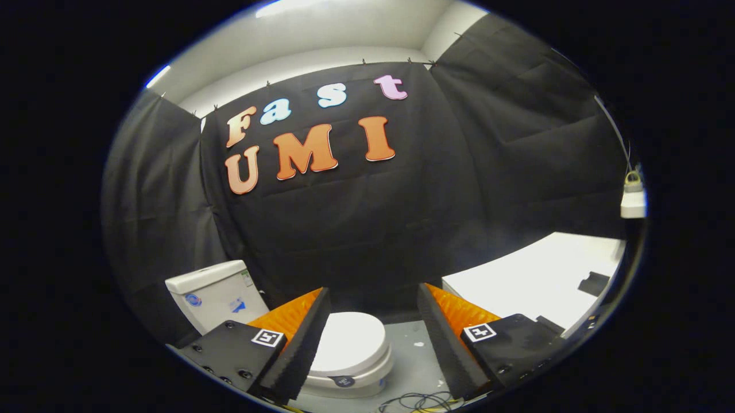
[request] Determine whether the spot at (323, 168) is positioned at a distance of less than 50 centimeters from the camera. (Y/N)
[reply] N
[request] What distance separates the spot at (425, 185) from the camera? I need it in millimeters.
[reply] 1132
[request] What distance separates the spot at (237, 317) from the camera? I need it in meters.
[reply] 0.414
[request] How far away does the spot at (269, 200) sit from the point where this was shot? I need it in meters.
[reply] 1.122
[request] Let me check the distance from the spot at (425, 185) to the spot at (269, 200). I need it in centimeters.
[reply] 102.5
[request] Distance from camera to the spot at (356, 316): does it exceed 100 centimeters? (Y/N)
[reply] N
